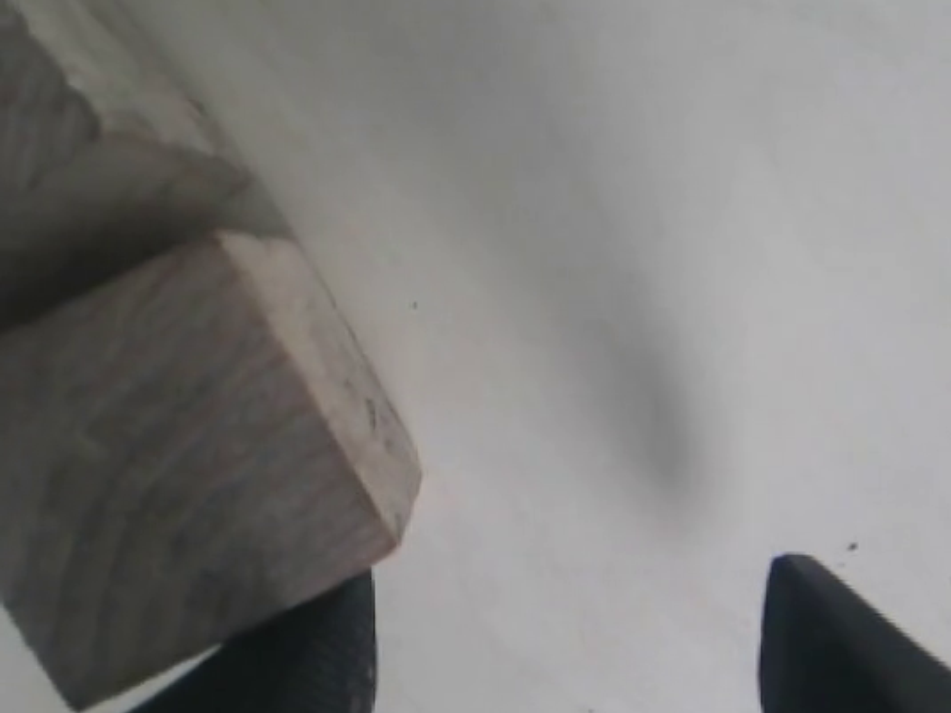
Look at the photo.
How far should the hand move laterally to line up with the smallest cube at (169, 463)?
For the smallest cube at (169, 463): 0.044 metres left.
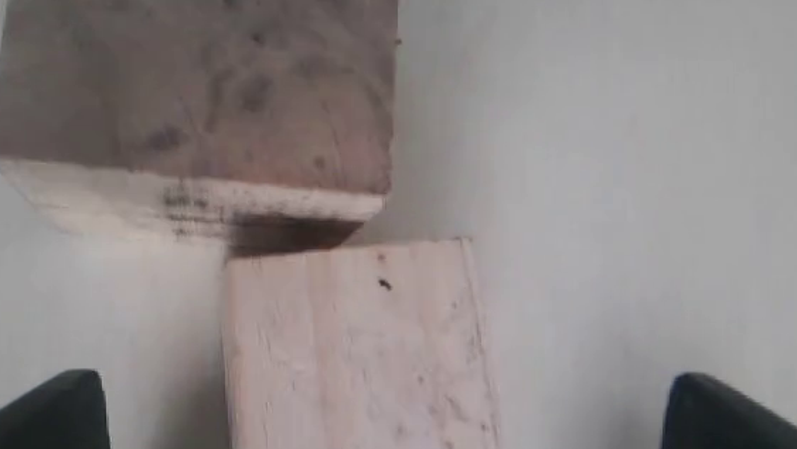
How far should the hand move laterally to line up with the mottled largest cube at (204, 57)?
For the mottled largest cube at (204, 57): 0.037 metres left.
